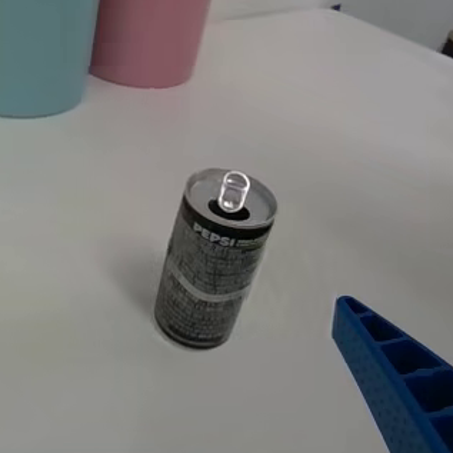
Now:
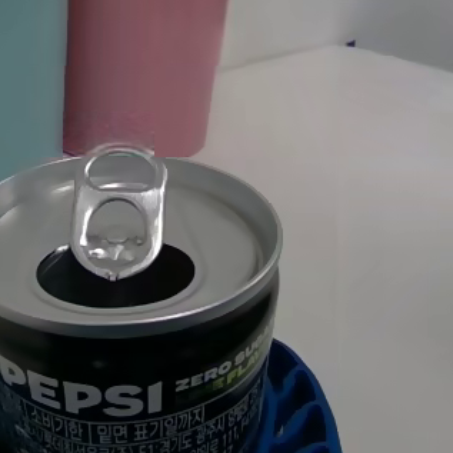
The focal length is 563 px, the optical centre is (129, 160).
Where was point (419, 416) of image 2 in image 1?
[274, 238]
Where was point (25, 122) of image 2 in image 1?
[69, 50]
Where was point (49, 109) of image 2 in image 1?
[85, 42]
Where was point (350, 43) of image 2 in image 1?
[336, 7]
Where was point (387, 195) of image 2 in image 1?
[312, 126]
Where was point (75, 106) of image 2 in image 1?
[101, 41]
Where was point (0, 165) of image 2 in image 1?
[51, 76]
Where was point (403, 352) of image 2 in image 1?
[280, 210]
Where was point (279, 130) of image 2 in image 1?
[250, 73]
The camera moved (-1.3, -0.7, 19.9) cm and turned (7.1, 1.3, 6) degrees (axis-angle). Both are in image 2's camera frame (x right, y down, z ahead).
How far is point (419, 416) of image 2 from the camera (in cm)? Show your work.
In image 1: (274, 238)
Lens distortion: small
Corrected for the turn = (274, 238) rotated by (-7.1, -1.3, -6) degrees = (275, 295)
Disparity in x = 275 - 419 = -144 px
Pixels from centre = 275 - 129 = 146 px
Depth = (focal length * move right - pixels from centre * move ahead) / disparity = (563 * (-1.3) - 146 * 19.9) / (-144) = (-731.9 - 2905.4) / (-144) = -3637.3 / (-144) = 25.3 cm
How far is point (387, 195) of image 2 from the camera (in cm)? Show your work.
In image 1: (312, 126)
Lens distortion: small
Corrected for the turn = (312, 126) rotated by (-7.1, -1.3, -6) degrees = (297, 178)
Disparity in x = 297 - 387 = -90 px
Pixels from centre = 297 - 129 = 168 px
Depth = (focal length * move right - pixels from centre * move ahead) / disparity = (563 * (-1.3) - 168 * 19.9) / (-90) = (-731.9 - 3343.2) / (-90) = -4075.1 / (-90) = 45.3 cm
